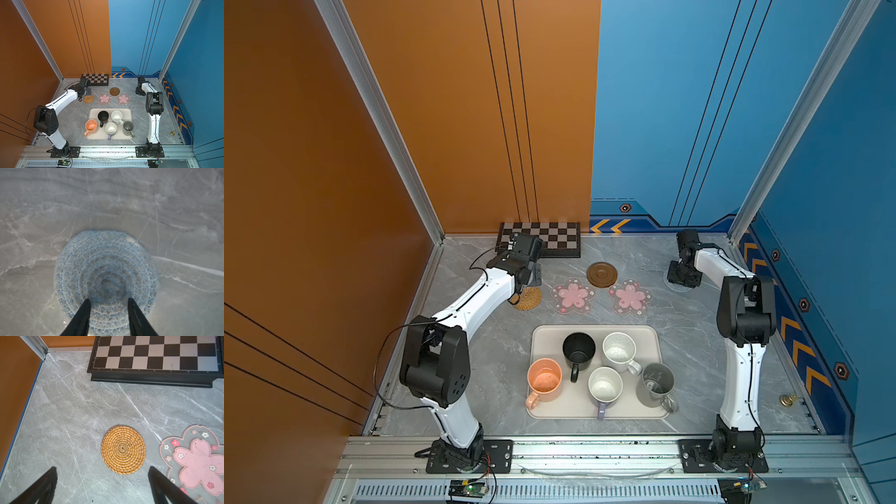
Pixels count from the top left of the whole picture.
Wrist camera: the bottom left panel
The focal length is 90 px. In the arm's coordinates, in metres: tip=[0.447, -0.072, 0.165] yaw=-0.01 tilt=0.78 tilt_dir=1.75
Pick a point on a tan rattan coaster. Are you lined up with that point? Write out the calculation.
Tan rattan coaster: pixel (123, 450)
Spot straight below the gripper: (112, 459)
Error right in the image ≈ 0.028 m
Error up in the image ≈ 0.019 m
Image right, in the arm's axes = (cos(yaw), sin(yaw)) = (cos(-0.01), sin(-0.01)) = (1.000, -0.010)
Image up, in the arm's axes = (-sin(yaw), cos(yaw)) = (0.010, 1.000)
Move = error right · image right + error up · image up = 0.028 · (1.000, -0.010) + 0.019 · (0.010, 1.000) = (0.028, 0.019) m
Target = tip + move = (0.447, -0.072) + (0.028, 0.019) = (0.475, -0.053) m
Length of the move = √(0.028² + 0.019²) = 0.034 m
Lined up (within 0.02 m)? 0.034 ≥ 0.02, so no
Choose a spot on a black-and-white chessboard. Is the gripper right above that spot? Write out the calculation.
Black-and-white chessboard: pixel (156, 355)
Spot straight below the gripper: (112, 459)
Error right in the image ≈ 0.124 m
Error up in the image ≈ 0.234 m
Image right, in the arm's axes = (cos(yaw), sin(yaw)) = (cos(-0.01), sin(-0.01)) = (1.000, -0.010)
Image up, in the arm's axes = (-sin(yaw), cos(yaw)) = (0.010, 1.000)
Move = error right · image right + error up · image up = 0.124 · (1.000, -0.010) + 0.234 · (0.010, 1.000) = (0.126, 0.233) m
Target = tip + move = (0.447, -0.072) + (0.126, 0.233) = (0.573, 0.161) m
Length of the move = √(0.126² + 0.233²) = 0.265 m
Lined up (within 0.02 m)? 0.265 ≥ 0.02, so no
